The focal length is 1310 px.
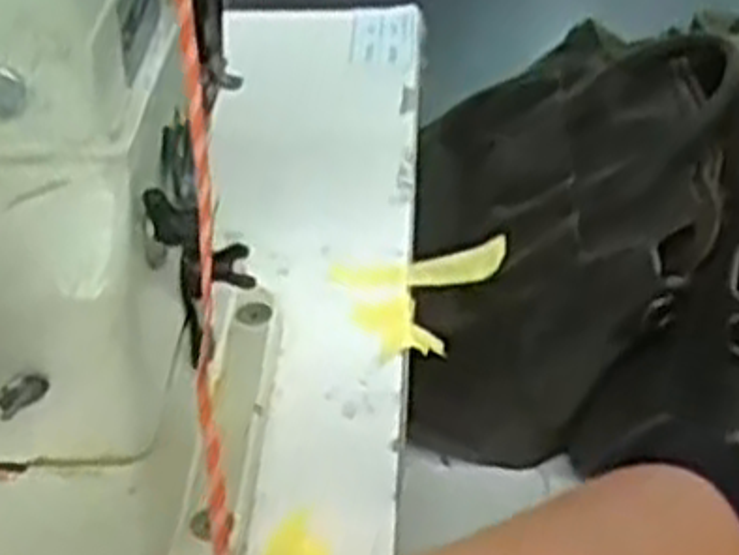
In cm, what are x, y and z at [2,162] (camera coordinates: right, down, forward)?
(-10.4, -3.3, 37.1)

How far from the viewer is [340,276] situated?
1.962 ft

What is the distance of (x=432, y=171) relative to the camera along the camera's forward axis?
2.773 ft

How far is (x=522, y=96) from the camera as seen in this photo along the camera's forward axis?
2.740ft

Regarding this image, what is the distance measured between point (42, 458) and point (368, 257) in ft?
0.81

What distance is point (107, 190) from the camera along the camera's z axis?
14.49 inches

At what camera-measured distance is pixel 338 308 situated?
1.872 feet

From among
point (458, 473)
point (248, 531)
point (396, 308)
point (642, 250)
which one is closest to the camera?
point (248, 531)

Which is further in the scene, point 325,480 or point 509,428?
point 509,428

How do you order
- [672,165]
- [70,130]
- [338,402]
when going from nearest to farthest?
[70,130] < [338,402] < [672,165]

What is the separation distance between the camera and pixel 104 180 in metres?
0.37

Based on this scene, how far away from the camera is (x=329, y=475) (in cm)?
48.8

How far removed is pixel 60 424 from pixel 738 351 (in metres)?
0.36

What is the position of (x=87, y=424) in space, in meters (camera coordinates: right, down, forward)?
(-0.087, 0.045, 0.400)

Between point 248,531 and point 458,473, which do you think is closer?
point 248,531

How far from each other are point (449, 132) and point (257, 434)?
1.292 ft

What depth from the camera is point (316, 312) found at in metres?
0.56

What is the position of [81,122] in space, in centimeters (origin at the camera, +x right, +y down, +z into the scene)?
(-8.1, -4.3, 36.7)

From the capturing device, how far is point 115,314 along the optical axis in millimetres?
380

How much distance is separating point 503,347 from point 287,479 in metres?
0.24

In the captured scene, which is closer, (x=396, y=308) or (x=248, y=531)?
(x=248, y=531)

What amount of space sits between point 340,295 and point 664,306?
0.550ft

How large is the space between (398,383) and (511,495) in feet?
0.95
